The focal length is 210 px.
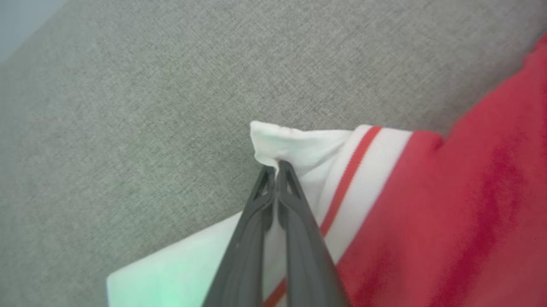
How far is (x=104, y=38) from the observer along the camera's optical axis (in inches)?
4.89

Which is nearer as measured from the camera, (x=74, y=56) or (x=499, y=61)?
(x=499, y=61)

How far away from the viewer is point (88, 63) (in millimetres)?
123

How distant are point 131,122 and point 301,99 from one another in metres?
0.094

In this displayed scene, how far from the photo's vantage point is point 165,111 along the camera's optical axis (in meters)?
0.110

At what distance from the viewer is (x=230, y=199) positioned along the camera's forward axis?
0.332 ft

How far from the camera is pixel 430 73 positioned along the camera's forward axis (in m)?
0.098

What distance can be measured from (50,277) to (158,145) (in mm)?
99

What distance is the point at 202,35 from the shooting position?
0.113 metres

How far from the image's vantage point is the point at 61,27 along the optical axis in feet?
0.440

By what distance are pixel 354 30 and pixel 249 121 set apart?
0.071 meters

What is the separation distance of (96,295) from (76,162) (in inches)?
2.91

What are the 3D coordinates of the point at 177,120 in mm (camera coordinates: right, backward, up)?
(-51, -109, 22)

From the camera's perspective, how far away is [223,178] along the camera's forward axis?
0.337ft

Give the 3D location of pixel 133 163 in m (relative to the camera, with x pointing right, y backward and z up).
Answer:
(-0.075, -0.109, -0.001)

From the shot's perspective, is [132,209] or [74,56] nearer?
[132,209]

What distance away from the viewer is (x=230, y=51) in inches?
4.33

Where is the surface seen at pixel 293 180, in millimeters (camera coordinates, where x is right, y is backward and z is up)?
(8, -91, -8)

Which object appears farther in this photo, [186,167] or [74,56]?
[74,56]

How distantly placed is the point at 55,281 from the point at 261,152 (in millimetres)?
138

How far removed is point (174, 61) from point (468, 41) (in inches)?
6.00
